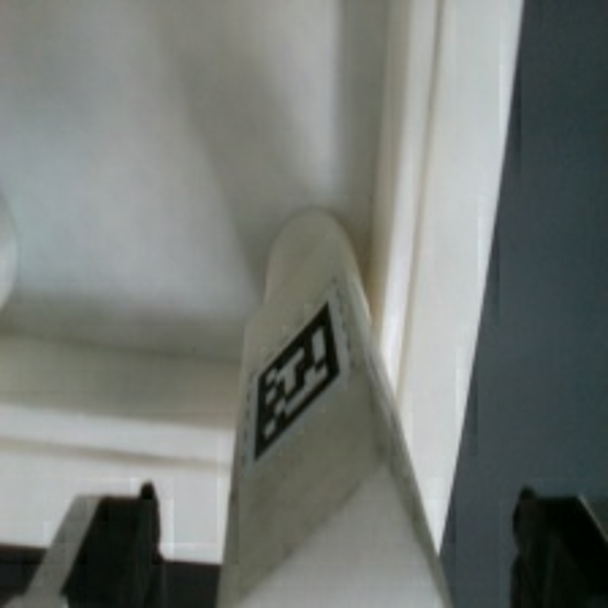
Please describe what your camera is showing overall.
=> A pale, tapered object with a printed tag points away from the camera, towards a white panel with raised edges. A plain dark area lies to the right. Dark gripper parts show at the two bottom corners.
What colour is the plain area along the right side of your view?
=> Dark blue-grey
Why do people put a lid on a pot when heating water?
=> A lid keeps heat in, so the water boils sooner.
distance from camera to the spot @ column 321, row 381 (inches)? Roughly is fine.
=> 3 inches
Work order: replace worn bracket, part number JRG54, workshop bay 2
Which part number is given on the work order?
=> JRG54
How much deeper does the spot @ column 137, row 164 sit in the image than the spot at pixel column 506, row 82 (inches)? Roughly is fine.
=> 1 inch
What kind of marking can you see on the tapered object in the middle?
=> It has a square, blocky printed marker, like a machine-readable tag.
Please estimate how far the spot at pixel column 506, row 82 lies from the spot at pixel column 571, row 324. Answer in inches. Roughly is fine.
=> 3 inches
